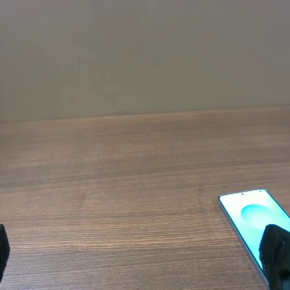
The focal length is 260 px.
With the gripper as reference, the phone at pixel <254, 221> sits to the right.
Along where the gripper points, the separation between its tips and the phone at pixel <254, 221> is seventeen centimetres.
